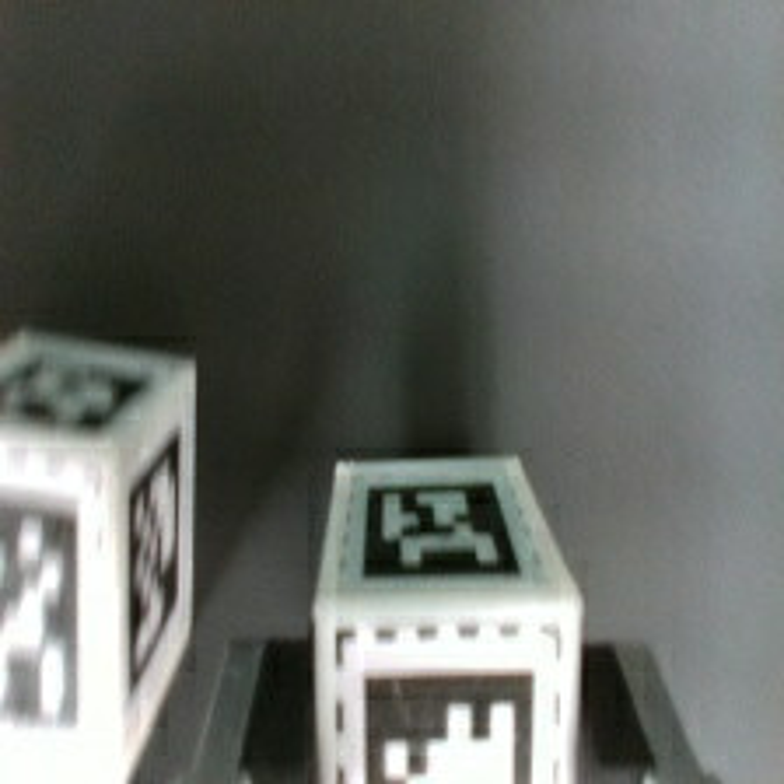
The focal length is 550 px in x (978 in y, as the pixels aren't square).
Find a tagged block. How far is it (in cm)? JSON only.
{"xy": [449, 666], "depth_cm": 6.4}
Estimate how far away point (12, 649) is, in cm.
7.8
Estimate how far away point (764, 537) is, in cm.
11.4
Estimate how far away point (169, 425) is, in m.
0.095
